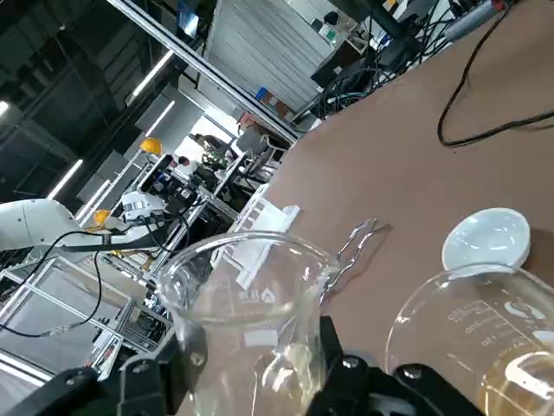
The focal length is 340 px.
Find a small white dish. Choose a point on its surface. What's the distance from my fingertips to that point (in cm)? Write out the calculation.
Where the fingertips would meet: pixel (259, 327), depth ≈ 15.6 cm
Small white dish: pixel (495, 234), depth ≈ 25.2 cm
Ahead = object depth − fingertip depth = 25.2 − 15.6 = 9.6 cm
Right of the fingertips ≈ 17.3 cm
Down from the fingertips ≈ -3.6 cm
Distance = √(ahead² + right² + down²) = √(9.6² + 17.3² + (-3.6)²) = 20.1 cm
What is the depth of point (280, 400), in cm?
11.7
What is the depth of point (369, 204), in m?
0.504
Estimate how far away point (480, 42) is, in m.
0.513
